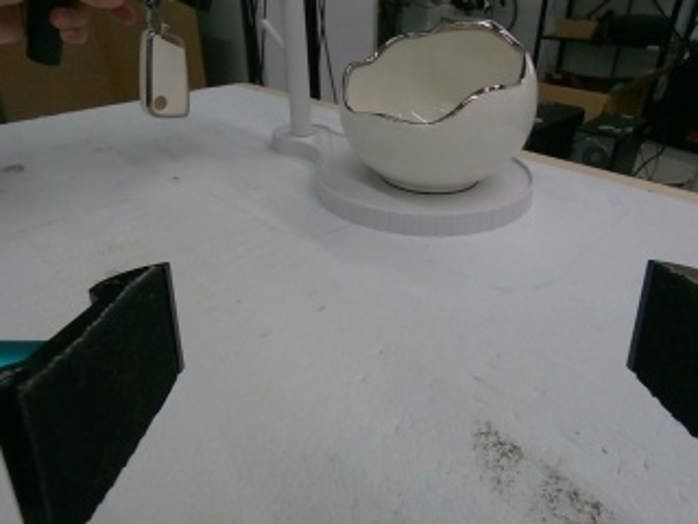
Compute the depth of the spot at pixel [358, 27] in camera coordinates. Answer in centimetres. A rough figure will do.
190 cm

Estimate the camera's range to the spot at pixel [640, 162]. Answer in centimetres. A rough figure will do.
220 cm

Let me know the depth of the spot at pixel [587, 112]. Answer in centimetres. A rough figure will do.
220 cm

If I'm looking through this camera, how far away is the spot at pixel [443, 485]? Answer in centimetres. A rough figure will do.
16 cm

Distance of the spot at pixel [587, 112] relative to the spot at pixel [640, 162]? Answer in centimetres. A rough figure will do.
34 cm

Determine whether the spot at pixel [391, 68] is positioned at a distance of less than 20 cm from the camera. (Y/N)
N

